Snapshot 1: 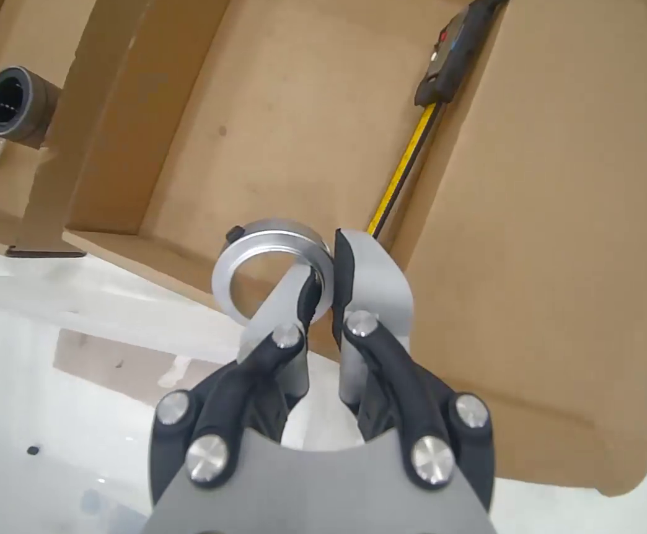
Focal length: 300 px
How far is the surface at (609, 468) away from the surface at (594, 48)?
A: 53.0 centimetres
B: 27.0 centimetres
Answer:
B
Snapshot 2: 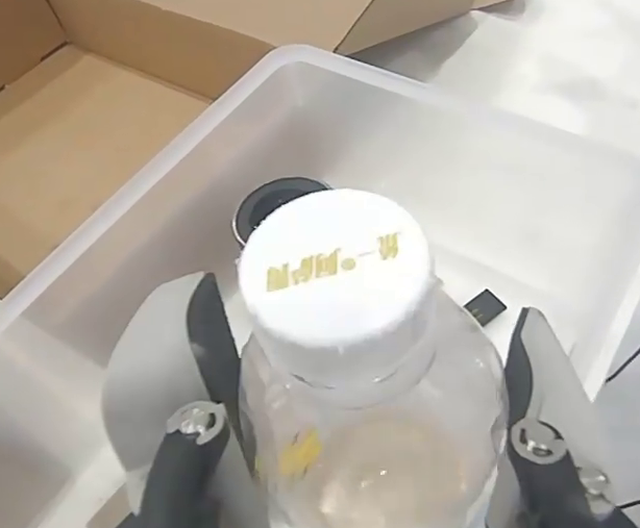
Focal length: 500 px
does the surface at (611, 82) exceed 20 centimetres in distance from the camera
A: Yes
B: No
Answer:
A
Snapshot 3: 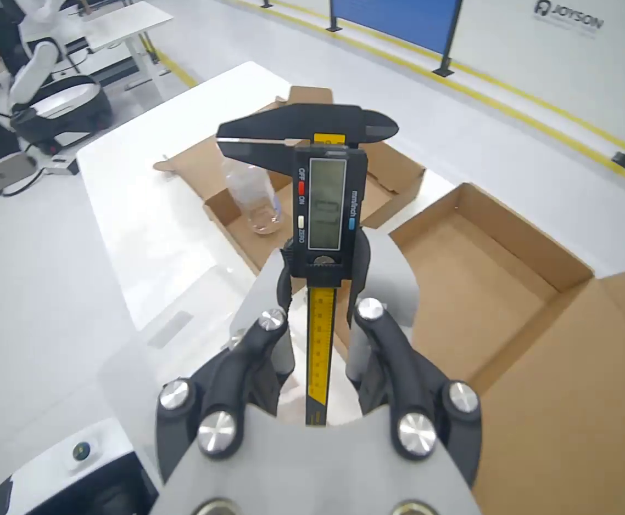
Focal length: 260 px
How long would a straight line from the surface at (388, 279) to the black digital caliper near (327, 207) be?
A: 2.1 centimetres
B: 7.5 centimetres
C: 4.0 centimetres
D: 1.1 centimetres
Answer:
C
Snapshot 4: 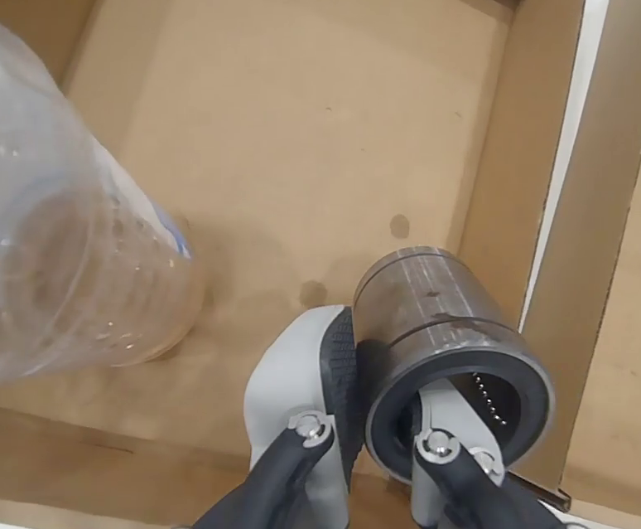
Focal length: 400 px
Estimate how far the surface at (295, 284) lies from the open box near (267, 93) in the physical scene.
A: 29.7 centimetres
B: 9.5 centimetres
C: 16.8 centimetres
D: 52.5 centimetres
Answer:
B
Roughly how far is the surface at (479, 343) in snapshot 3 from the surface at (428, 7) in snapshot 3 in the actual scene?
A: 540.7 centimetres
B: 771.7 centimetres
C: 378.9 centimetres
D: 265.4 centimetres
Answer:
D
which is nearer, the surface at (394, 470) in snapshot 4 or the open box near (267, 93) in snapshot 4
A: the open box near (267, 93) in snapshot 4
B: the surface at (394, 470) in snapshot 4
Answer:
B
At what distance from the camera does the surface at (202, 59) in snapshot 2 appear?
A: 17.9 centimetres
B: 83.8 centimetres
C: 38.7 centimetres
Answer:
C
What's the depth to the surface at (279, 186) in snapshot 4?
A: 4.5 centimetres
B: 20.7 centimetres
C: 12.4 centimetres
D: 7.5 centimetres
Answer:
B
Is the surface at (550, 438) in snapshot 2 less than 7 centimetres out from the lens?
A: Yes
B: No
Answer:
B
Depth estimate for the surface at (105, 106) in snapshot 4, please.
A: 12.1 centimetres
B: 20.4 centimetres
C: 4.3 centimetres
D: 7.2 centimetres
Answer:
B
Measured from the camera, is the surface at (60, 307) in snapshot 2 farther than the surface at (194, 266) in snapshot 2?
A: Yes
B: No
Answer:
B
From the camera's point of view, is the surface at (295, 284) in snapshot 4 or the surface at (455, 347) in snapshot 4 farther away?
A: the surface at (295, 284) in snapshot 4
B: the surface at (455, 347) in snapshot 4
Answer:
A
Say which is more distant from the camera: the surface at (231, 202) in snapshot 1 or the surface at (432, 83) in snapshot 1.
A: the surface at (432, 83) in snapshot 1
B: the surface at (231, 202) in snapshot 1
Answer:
B
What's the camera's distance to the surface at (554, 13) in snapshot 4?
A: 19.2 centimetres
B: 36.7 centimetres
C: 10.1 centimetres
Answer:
A
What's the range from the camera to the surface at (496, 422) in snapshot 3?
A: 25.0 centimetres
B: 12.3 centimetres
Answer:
A
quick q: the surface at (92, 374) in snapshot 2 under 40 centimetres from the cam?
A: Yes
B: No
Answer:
A
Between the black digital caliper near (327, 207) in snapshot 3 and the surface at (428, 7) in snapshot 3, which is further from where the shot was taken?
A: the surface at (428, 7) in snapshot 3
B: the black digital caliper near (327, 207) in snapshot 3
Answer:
A
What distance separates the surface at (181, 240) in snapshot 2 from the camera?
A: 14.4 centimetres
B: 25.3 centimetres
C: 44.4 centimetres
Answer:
B
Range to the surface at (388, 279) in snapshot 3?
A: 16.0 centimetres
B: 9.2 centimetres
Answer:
B
